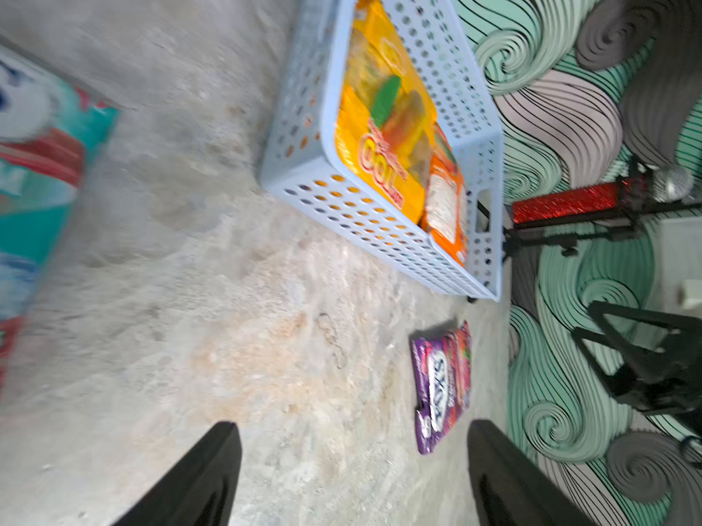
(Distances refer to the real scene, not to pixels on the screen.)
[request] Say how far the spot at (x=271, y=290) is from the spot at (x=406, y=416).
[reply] 24.1 cm
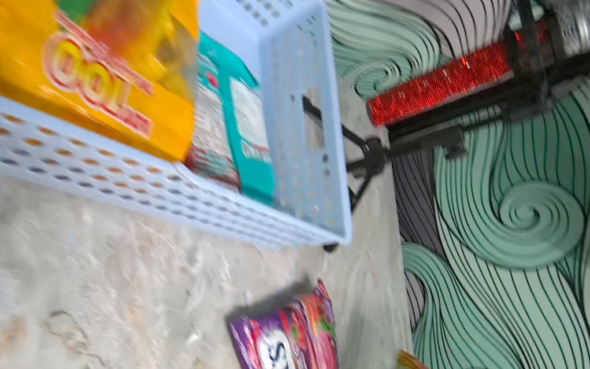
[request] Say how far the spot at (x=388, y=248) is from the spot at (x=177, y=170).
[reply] 57.5 cm
